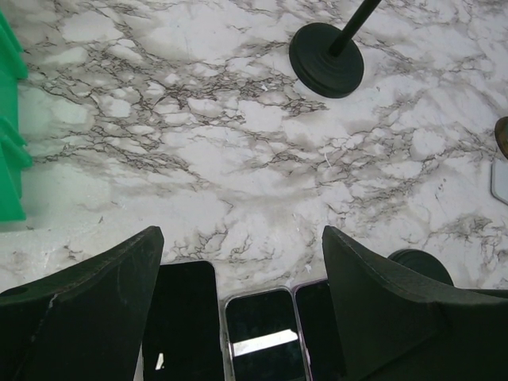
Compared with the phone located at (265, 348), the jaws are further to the left in the image.
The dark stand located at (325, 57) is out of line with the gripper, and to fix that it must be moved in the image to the left.
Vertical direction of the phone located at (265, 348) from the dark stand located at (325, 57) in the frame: down
